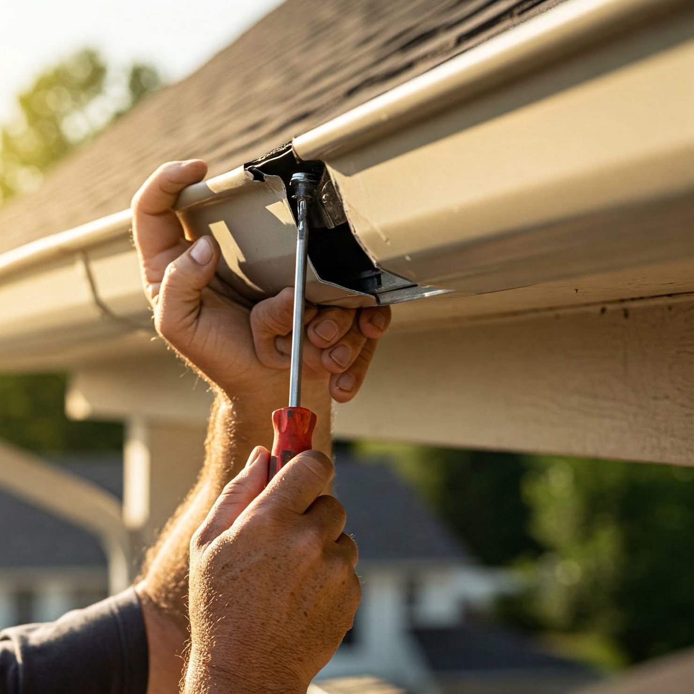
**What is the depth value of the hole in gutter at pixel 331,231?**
The hole in gutter at pixel 331,231 appears at a camera distance of 89.1 cm.

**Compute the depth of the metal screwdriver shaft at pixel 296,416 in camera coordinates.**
The z-distance from the camera to the metal screwdriver shaft at pixel 296,416 is 82.0 cm.

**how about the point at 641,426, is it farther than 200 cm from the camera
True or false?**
false

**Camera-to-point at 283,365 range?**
The z-distance from the camera to the point at 283,365 is 100.6 cm.

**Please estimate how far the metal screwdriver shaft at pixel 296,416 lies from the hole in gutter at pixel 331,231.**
The distance of the metal screwdriver shaft at pixel 296,416 from the hole in gutter at pixel 331,231 is about 14.3 cm.

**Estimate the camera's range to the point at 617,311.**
Relative to the camera, the point at 617,311 sits at a depth of 100.4 cm.

